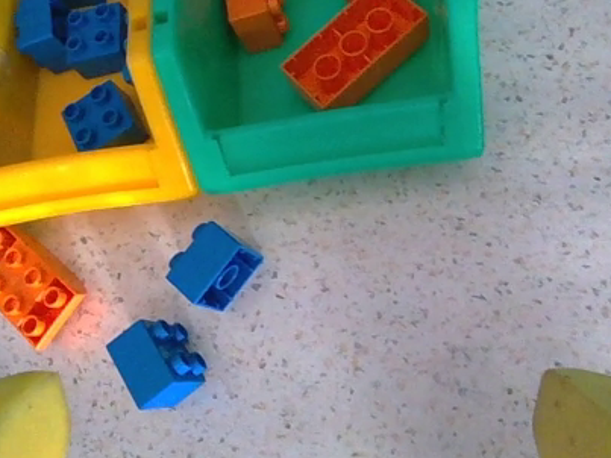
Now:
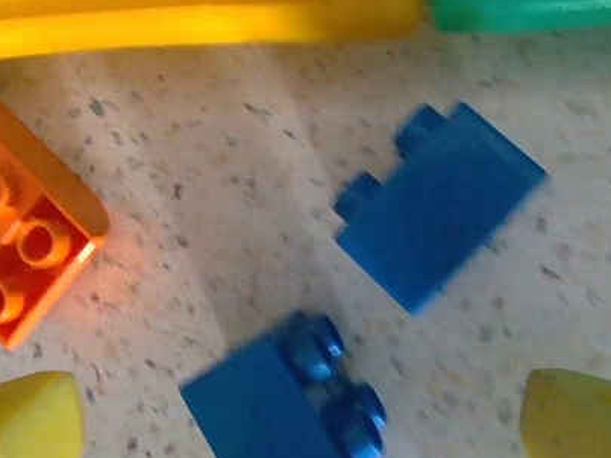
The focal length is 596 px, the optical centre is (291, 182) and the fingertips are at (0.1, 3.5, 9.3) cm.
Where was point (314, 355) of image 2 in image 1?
[161, 329]
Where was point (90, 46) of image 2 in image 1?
[76, 211]
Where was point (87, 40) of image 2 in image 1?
[74, 208]
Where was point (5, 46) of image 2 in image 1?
[40, 213]
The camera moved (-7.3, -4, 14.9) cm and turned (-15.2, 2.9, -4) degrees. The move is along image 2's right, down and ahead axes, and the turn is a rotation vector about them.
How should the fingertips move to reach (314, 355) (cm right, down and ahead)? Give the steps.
Same point in image 1: (161, 329)
Lens distortion: small
With the camera's turn undone = (161, 329) rotated by (15.2, -2.9, 4) degrees = (129, 159)
Disparity in y = 159 − 355 = -196 px
Pixels from centre = 159 − 182 = -23 px
Depth = (focal length × move down − pixels from centre × move ahead) / disparity = (596 × (-4) − (-23) × 14.9) / (-196) = (-2384 − (-342.7)) / (-196) = -2041.3 / (-196) = 10.4 cm
Right of the camera = (x − centre x) × depth / focal length = (314 − 291) × 10.4 / 596 = 0.4 cm
Down from the camera = (y − centre y) × depth / focal length = (355 − 182) × 10.4 / 596 = 3.0 cm
From the fingertips = (right, down, depth) − fingertips = (0.4, 3.0, 10.4) − (0.1, 3.5, 9.3) = (0.3, -0.5, 1.1) cm
If I closed now, would that point be between the fingertips? maybe
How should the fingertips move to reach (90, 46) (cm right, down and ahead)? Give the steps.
Same point in image 1: (76, 211)
Lens distortion: small
With the camera's turn undone = (76, 211) rotated by (15.2, -2.9, 4) degrees = (39, 33)
Disparity in x = 39 − 90 = -51 px
Pixels from centre = 39 − 291 = -252 px
Depth = (focal length × move right − pixels from centre × move ahead) / disparity = (596 × (-7.3) − (-252) × 14.9) / (-51) = (-4350.8 − (-3754.8)) / (-51) = -596 / (-51) = 11.7 cm
Right of the camera = (x − centre x) × depth / focal length = (90 − 291) × 11.7 / 596 = -3.9 cm
Down from the camera = (y − centre y) × depth / focal length = (46 − 182) × 11.7 / 596 = -2.7 cm
From the fingertips = (right, down, depth) − fingertips = (-3.9, -2.7, 11.7) − (0.1, 3.5, 9.3) = (-4.0, -6.2, 2.4) cm
If I closed now, would that point be between the fingertips? no
